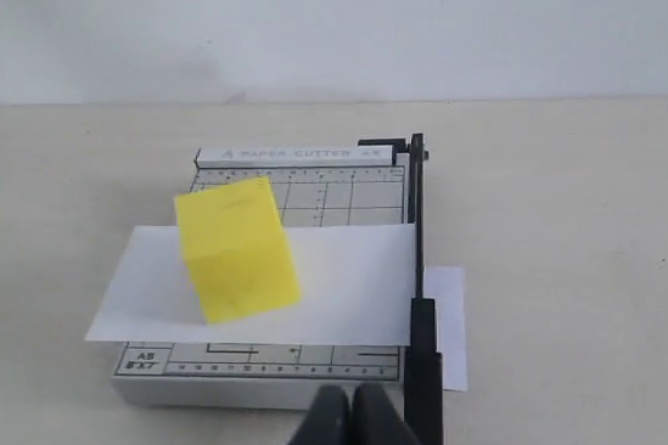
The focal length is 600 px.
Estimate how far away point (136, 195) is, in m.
0.544
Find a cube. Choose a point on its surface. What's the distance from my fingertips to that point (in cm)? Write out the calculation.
Where the fingertips would meet: pixel (350, 424), depth ≈ 12.0 cm
Cube: pixel (237, 258), depth ≈ 34.9 cm
Ahead = object depth − fingertip depth = 34.9 − 12.0 = 22.9 cm
Right of the fingertips ≈ -6.7 cm
Down from the fingertips ≈ -3.6 cm
Straight-line distance = √(ahead² + right² + down²) = √(22.9² + (-6.7)² + (-3.6)²) = 24.1 cm
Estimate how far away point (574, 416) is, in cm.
36.0
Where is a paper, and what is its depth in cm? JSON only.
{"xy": [443, 282], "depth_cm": 44.0}
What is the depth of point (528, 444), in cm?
35.1
